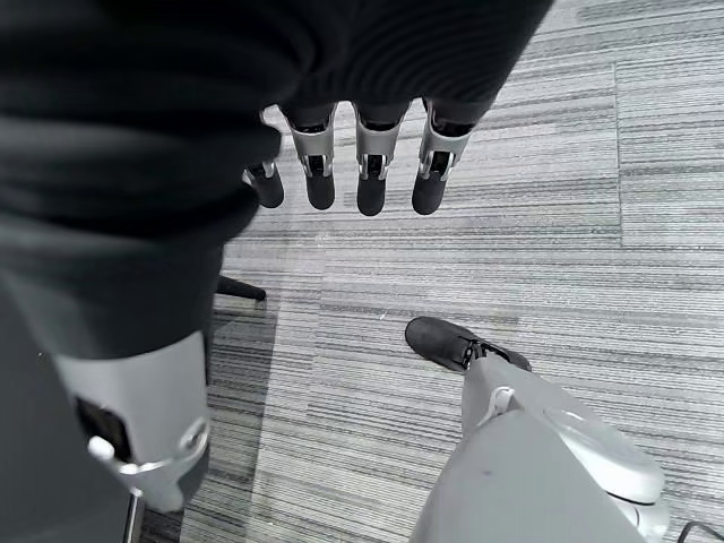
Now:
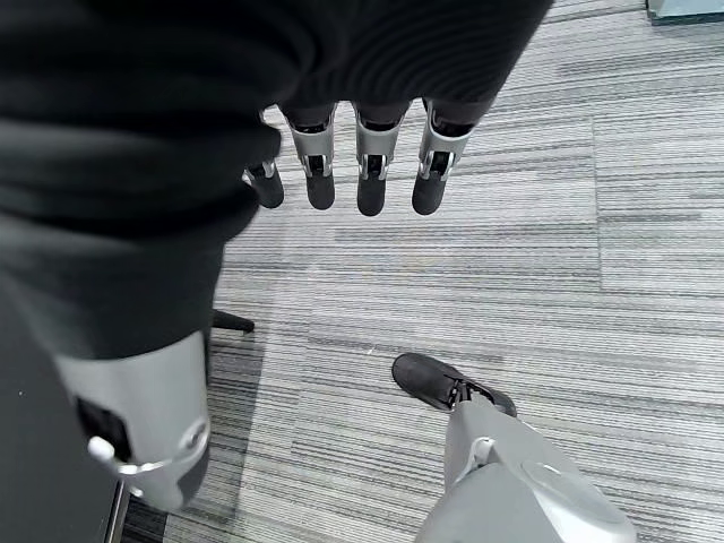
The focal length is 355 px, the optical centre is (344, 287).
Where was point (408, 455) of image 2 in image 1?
[423, 415]
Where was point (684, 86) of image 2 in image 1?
[714, 28]
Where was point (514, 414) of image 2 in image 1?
[530, 371]
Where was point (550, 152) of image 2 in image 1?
[569, 103]
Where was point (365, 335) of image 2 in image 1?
[377, 300]
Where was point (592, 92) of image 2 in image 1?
[614, 36]
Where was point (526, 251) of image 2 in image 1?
[543, 209]
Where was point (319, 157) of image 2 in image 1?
on the gripper
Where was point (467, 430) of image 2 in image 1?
[486, 382]
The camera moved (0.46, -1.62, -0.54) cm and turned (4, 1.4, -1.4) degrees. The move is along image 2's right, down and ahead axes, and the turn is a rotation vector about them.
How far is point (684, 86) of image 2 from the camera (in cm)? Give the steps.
In image 1: (714, 28)
Lens distortion: too large to triangulate
Depth ≈ 53.8 cm
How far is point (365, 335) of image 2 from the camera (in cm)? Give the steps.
In image 1: (377, 300)
Lens distortion: small
With the camera's turn undone = (377, 300) rotated by (-4, -1.4, 1.4) degrees = (368, 326)
Disparity in y = 326 − 335 = -9 px, too small to triangulate
Depth ≈ 59.5 cm
